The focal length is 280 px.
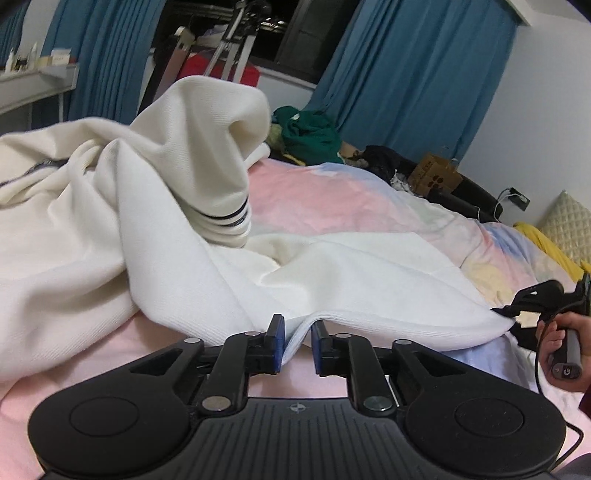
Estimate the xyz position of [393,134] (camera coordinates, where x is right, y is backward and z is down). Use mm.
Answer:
(706, -1812, -898)

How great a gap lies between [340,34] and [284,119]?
88.1cm

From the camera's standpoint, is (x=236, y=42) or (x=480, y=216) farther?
(x=480, y=216)

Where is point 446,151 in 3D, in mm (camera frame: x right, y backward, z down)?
(1246, -1953, -878)

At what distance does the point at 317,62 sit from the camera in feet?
5.16

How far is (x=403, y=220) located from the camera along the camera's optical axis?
619 millimetres

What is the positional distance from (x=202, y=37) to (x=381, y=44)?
146.2 cm

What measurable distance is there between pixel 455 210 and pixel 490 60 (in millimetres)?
1524

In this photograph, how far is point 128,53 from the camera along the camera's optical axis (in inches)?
42.13

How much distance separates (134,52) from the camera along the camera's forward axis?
1.08 metres

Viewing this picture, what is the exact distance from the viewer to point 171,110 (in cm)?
20.3

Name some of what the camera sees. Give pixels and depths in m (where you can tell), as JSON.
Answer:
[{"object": "cardboard box", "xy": [436, 177], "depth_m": 1.798}, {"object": "shelf", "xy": [33, 85]}, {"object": "red cloth", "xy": [218, 67]}, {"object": "cream white sweater", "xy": [155, 207]}, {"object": "green garment", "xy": [310, 135], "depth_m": 1.375}, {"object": "pastel bed sheet", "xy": [332, 196], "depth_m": 0.576}]

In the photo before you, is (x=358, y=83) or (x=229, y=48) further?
(x=358, y=83)

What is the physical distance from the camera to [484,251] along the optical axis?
71.7 cm

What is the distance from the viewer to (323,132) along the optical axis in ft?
4.69

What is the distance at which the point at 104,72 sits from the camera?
3.553 feet

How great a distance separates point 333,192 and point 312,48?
158.8 centimetres

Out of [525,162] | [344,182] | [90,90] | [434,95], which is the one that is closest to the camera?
[344,182]
